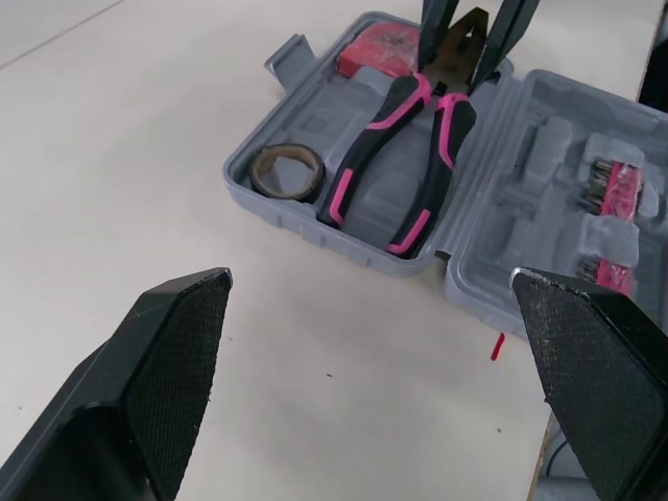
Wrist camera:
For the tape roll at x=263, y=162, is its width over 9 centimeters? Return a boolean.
False
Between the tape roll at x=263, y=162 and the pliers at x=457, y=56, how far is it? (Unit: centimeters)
Approximately 12.6 centimeters.
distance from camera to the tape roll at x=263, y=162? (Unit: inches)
Approximately 9.2 inches.
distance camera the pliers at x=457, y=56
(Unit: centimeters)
Somewhere near 23.3 centimeters.
